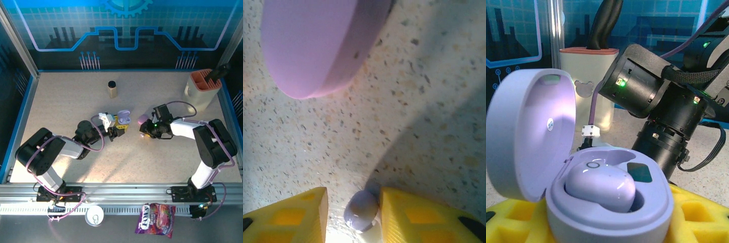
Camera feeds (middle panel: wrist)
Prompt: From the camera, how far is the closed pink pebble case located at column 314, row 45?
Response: about 62 millimeters

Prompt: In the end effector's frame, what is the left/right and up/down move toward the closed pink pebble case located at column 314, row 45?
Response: left: 13 millimeters and up: 67 millimeters

